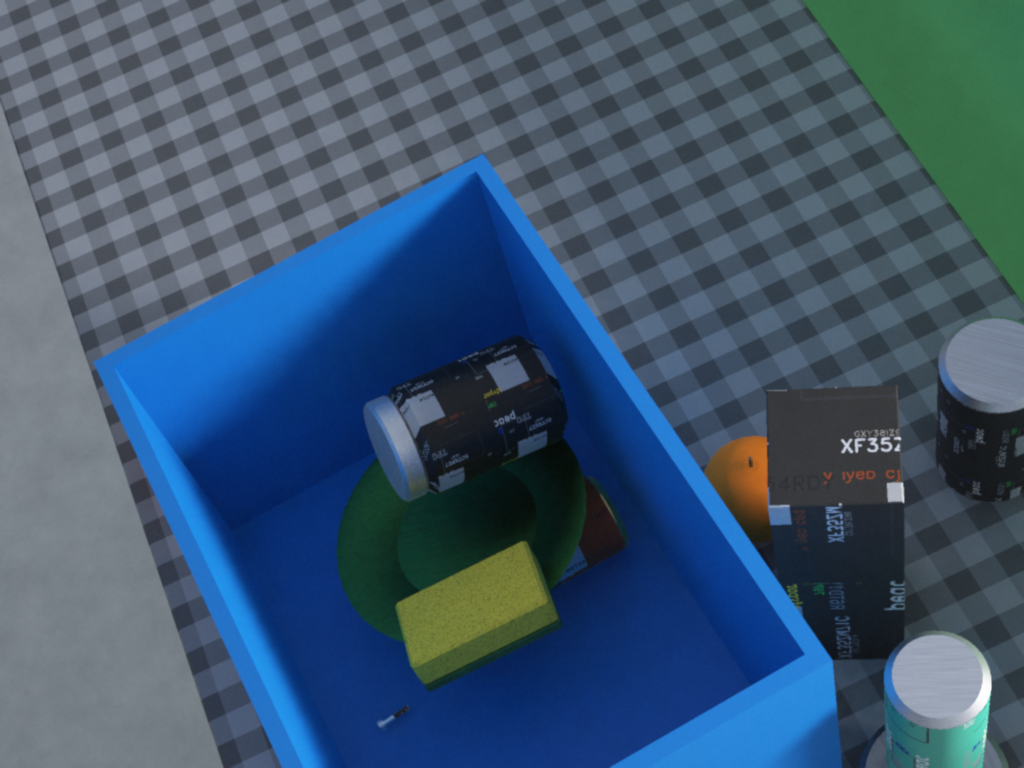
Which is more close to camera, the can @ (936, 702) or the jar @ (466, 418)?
can
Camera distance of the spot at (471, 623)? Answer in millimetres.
1030
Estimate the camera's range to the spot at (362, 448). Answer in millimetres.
1226
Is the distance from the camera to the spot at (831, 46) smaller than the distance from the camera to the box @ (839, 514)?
No
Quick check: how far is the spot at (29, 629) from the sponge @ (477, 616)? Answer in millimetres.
1431
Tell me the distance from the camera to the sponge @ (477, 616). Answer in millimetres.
1033
